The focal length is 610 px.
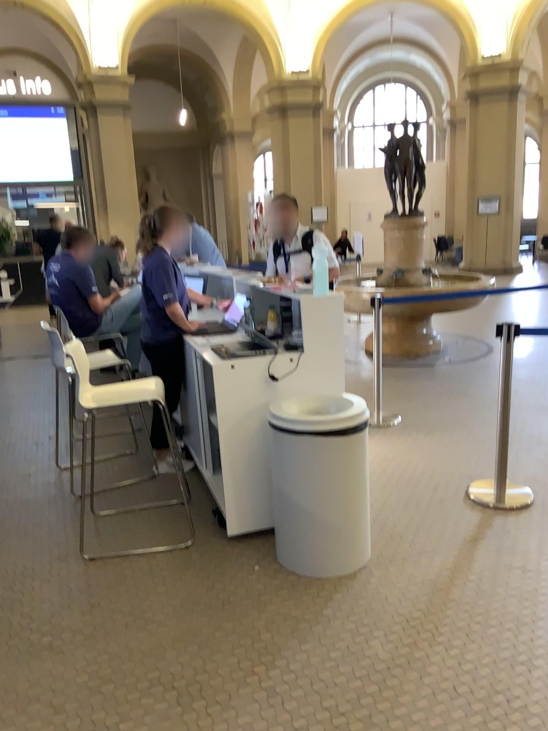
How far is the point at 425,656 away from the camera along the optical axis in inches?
84.7

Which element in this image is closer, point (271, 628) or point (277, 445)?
point (271, 628)

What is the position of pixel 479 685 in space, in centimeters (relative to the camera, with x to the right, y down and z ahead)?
(68, 107, 202)

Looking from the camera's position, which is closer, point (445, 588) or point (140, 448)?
point (445, 588)

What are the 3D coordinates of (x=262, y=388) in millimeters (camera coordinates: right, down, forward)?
(-61, 122, 2953)

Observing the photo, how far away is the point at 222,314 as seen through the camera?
3.66m

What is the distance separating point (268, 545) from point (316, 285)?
4.25 feet

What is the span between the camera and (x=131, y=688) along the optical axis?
2059 millimetres

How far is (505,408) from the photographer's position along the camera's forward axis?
3160 millimetres

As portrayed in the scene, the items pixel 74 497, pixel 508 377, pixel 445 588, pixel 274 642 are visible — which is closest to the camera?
pixel 274 642

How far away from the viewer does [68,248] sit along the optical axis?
4430 mm

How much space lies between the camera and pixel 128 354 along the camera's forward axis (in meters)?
4.41

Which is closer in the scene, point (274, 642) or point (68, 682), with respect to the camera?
point (68, 682)

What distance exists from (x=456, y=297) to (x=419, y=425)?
1117 millimetres

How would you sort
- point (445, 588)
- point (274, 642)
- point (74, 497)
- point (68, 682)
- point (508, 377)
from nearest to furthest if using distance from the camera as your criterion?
1. point (68, 682)
2. point (274, 642)
3. point (445, 588)
4. point (508, 377)
5. point (74, 497)

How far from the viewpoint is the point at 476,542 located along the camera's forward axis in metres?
2.86

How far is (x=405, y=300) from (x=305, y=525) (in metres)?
2.56

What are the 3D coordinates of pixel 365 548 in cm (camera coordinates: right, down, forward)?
(40, 83, 271)

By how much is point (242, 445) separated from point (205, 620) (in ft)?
2.70

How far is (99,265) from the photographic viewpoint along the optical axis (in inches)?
192

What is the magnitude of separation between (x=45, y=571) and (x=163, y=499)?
0.82 meters

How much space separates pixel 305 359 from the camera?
119 inches

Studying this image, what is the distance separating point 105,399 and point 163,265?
91 cm
